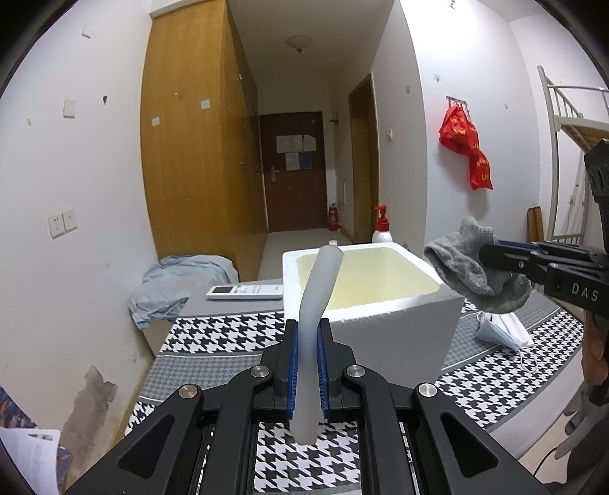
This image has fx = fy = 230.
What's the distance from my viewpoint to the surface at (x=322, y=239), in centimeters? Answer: It's 347.5 centimeters away.
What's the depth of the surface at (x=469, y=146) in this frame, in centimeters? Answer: 110.6 centimeters from the camera.
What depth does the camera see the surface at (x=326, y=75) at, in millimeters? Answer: Maybe 2787 millimeters.
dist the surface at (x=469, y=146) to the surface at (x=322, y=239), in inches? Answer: Looks like 99.8 inches.
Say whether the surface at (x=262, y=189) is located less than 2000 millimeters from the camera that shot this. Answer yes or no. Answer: no
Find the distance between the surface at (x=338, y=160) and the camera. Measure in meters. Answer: Close to 3.415 meters.
